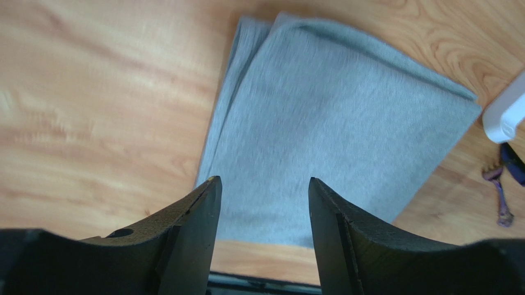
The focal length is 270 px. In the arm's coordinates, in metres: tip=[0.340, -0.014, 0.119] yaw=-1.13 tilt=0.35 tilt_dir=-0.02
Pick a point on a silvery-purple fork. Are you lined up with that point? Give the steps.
Silvery-purple fork: at (501, 202)
Spot straight below the gripper: (246, 108)
Gap right in the picture: about 0.365 m
Gap up in the picture: about -0.168 m
Picture right, in the arm's axes = (cos(yaw), sin(yaw)) = (cos(-1.13), sin(-1.13)) = (0.427, -0.904)
Picture up, in the arm's axes = (-sin(yaw), cos(yaw)) = (0.904, 0.427)
Move = gap right * picture right + gap up * picture up = 0.365 * (0.427, -0.904) + (-0.168) * (0.904, 0.427) = (0.004, -0.402) m
Target = tip + move = (0.340, -0.014) + (0.004, -0.402) = (0.344, -0.416) m
Distance to move = sqrt(0.004^2 + (-0.402)^2) = 0.402 m
Lined up (within 0.02 m)? 0.402 >= 0.02, so no
